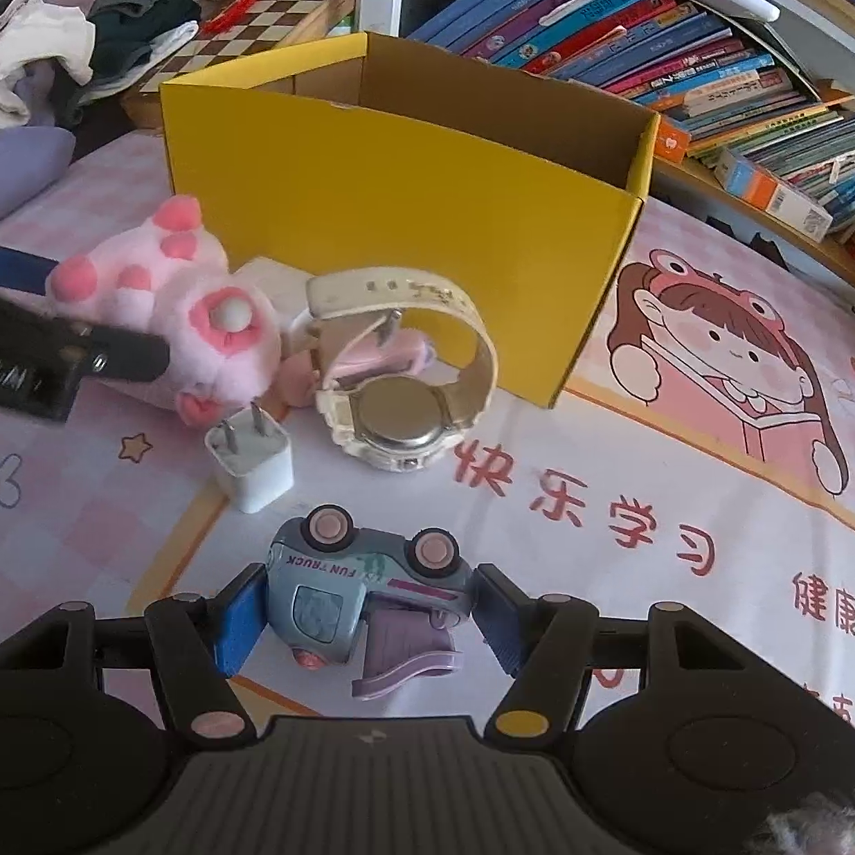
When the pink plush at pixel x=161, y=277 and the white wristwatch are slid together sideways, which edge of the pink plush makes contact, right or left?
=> Right.
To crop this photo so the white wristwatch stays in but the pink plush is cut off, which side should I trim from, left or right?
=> Left.
